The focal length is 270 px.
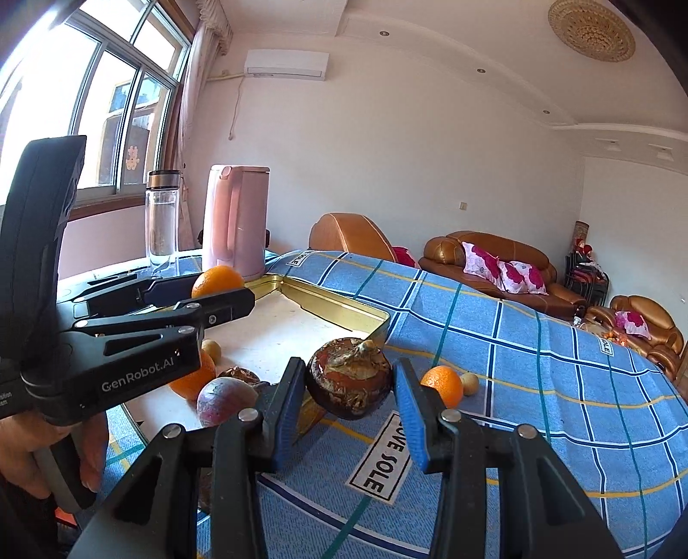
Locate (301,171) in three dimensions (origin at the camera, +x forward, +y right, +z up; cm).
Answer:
(228.5, -43.6, 117.8)

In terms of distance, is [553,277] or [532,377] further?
[553,277]

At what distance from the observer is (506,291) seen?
215.9 cm

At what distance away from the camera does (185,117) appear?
1.51 m

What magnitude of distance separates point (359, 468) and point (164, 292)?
0.611 ft

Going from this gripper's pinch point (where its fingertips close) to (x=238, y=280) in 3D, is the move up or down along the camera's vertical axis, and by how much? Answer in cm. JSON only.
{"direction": "up", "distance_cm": 4.7}

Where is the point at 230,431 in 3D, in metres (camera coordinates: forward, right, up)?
(0.065, -0.034, -0.040)

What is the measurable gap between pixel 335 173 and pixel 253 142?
2.826 feet

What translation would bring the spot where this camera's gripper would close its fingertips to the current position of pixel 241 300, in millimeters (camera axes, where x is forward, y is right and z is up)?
(22, -65, 34)

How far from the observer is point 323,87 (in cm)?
196.2

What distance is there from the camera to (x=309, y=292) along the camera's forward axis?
1.252ft

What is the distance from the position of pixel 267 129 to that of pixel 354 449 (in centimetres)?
264.1

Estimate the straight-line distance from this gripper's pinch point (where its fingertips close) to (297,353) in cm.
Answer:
17.5

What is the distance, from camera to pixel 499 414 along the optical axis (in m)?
0.23

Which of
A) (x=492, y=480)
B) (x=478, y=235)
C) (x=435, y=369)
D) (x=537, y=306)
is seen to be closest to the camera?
(x=492, y=480)

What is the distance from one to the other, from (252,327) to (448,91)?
3.17m

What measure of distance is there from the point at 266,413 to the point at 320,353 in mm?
46

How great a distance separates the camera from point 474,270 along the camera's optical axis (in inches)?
87.12

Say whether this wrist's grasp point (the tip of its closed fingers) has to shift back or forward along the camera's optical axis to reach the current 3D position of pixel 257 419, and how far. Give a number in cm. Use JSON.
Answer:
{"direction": "back", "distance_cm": 5.7}

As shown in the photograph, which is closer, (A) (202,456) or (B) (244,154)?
(A) (202,456)

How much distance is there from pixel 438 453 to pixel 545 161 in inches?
163.83

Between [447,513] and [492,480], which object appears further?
[492,480]

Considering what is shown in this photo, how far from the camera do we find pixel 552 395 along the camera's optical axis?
241 millimetres

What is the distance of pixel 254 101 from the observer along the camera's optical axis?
1908 millimetres

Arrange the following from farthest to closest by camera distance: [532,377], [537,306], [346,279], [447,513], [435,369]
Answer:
1. [537,306]
2. [346,279]
3. [532,377]
4. [435,369]
5. [447,513]

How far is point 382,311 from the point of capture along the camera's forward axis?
0.32 metres

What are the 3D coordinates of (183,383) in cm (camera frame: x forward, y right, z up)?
(17.7, -13.4, -7.2)
